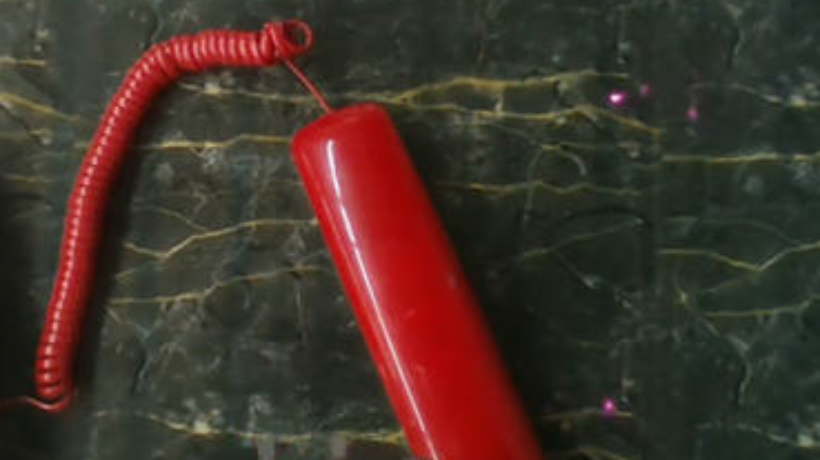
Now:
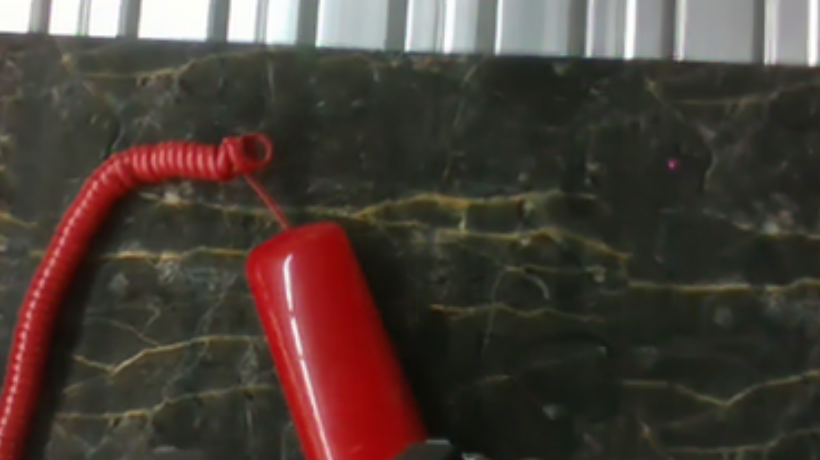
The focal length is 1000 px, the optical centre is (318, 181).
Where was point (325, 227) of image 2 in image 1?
[367, 111]
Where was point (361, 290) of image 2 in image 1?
[407, 165]
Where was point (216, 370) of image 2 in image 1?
[264, 253]
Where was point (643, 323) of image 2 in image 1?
[677, 195]
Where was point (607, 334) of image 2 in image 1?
[643, 207]
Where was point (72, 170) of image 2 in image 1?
[112, 63]
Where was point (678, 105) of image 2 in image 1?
out of view
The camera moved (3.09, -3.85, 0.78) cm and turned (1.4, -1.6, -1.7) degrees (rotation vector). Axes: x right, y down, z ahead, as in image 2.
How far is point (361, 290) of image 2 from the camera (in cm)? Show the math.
Same point in image 1: (407, 165)
Lens distortion: small
Without the rotation = (407, 165) rotated by (-1.4, 1.6, 1.7) degrees = (435, 192)
Disparity in y = 192 − 290 = -98 px
Pixels from centre = 192 − 181 = 11 px
Depth = (focal length × move down − pixels from centre × move ahead) ÷ disparity = (1000 × (-3.85) − 11 × 0.78) ÷ (-98) = (-3850 − 8.58) ÷ (-98) = -3858.58 ÷ (-98) = 39.4 cm
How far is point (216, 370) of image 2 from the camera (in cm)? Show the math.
Same point in image 1: (264, 253)
Lens distortion: small
Without the rotation = (264, 253) rotated by (-1.4, 1.6, 1.7) degrees = (289, 276)
Disparity in y = 276 − 370 = -94 px
Pixels from centre = 276 − 181 = 95 px
Depth = (focal length × move down − pixels from centre × move ahead) ÷ disparity = (1000 × (-3.85) − 95 × 0.78) ÷ (-94) = (-3850 − 74.1) ÷ (-94) = -3924.1 ÷ (-94) = 41.7 cm
